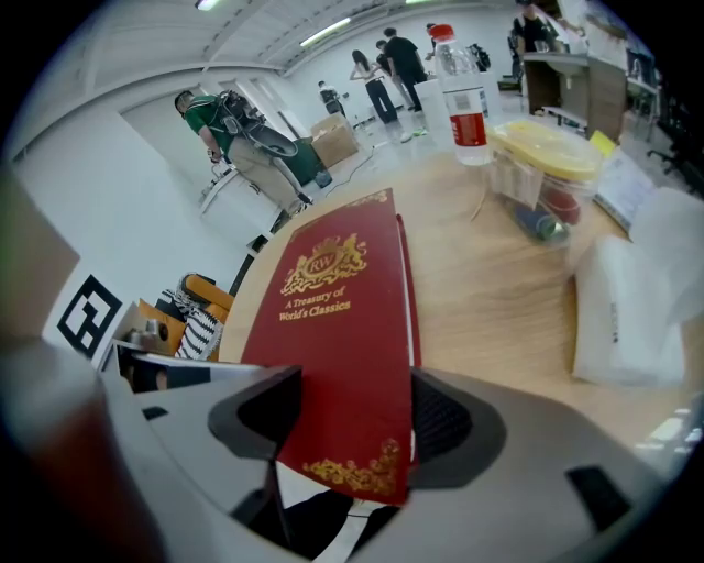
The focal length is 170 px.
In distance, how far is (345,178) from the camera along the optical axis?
162.9 cm

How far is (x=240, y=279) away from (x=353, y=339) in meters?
1.904

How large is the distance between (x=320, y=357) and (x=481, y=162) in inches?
13.92

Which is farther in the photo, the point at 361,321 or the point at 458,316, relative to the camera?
the point at 458,316

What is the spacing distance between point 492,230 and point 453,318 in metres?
0.112

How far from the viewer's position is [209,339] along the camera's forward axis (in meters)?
0.713

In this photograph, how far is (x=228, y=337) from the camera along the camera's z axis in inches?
11.86

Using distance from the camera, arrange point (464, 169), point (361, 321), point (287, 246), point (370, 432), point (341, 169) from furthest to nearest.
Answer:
point (341, 169), point (464, 169), point (287, 246), point (361, 321), point (370, 432)

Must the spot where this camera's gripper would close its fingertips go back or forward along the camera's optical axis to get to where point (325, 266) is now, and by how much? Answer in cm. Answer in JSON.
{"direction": "forward", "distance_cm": 3.0}

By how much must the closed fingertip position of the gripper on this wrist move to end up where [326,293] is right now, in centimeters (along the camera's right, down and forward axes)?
(-1.4, -4.7, 1.7)

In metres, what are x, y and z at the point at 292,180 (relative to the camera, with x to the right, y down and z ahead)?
(-0.602, -1.015, 1.403)

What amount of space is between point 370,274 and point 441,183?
228 mm

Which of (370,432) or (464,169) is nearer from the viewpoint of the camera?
(370,432)

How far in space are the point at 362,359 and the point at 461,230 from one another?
17.5 cm

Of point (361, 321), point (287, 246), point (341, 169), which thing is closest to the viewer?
point (361, 321)

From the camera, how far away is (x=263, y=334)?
13.0 cm

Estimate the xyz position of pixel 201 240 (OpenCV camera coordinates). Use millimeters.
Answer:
(-1456, -432, 1232)

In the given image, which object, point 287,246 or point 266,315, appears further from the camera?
point 287,246

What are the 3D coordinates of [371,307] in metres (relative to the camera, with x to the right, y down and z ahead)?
(0.011, 0.014, 0.105)

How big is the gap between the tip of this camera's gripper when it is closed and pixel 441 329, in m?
0.086

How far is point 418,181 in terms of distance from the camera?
25.2cm

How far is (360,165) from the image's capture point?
1.680m

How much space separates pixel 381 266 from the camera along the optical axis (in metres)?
0.115

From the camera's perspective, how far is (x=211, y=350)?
0.700 m

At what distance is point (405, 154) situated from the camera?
52.82 inches

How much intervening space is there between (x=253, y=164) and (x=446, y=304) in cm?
169.8

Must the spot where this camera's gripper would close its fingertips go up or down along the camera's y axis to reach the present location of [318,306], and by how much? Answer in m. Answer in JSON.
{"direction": "up", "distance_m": 0.037}
